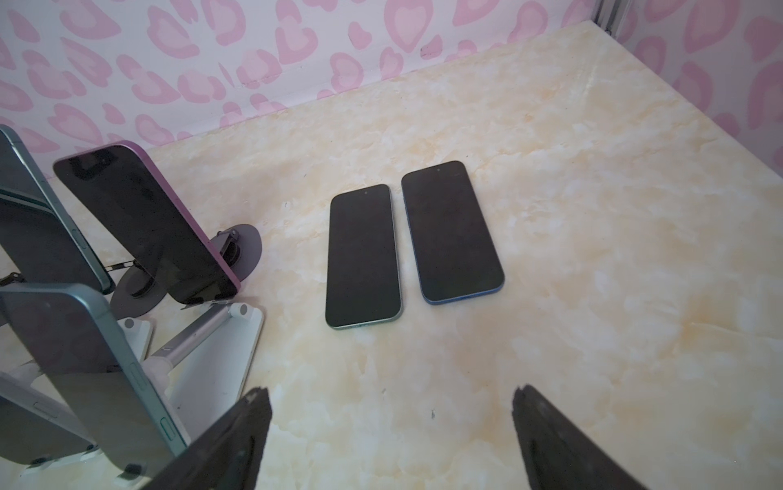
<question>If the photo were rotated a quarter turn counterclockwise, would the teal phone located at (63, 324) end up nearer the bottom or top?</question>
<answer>Bottom</answer>
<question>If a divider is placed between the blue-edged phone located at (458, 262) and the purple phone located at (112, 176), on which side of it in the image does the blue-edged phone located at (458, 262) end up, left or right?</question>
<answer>Right</answer>
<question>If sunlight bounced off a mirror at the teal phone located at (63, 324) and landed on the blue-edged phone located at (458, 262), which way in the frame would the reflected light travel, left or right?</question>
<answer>Right</answer>
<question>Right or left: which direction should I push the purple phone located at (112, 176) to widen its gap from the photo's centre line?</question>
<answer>Left</answer>
